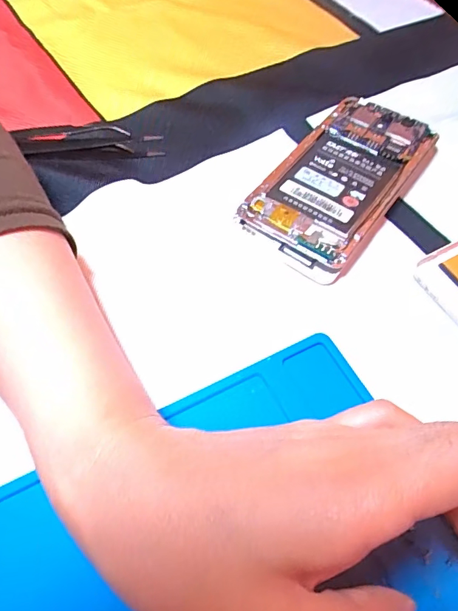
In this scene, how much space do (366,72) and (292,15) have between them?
10.3 centimetres

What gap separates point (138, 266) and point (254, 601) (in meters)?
0.263

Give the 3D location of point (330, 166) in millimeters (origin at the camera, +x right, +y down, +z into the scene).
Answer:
(64, -88, 293)

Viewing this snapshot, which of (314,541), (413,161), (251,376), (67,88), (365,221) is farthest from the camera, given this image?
(67,88)

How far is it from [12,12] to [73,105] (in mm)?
135

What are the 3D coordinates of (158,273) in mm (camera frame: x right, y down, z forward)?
(-55, -25, 363)

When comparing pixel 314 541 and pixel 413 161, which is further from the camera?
pixel 413 161

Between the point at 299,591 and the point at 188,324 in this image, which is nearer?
the point at 299,591

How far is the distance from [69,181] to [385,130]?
0.204 m

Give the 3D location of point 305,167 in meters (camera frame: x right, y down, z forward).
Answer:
(0.048, -0.086, 0.291)

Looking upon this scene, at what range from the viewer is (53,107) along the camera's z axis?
330mm

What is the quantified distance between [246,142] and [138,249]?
0.349 feet

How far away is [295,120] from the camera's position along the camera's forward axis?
330 millimetres

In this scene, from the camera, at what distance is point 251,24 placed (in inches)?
15.67

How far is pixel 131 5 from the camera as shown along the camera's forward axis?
408 mm

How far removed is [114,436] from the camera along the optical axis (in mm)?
157

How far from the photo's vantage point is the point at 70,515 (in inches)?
5.84

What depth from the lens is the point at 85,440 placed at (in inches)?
6.07

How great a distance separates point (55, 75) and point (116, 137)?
0.091 metres

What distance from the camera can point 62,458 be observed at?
15.3cm

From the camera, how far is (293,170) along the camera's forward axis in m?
0.291

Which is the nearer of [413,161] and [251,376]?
[251,376]

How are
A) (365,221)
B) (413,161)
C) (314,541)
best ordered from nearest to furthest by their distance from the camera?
(314,541)
(365,221)
(413,161)
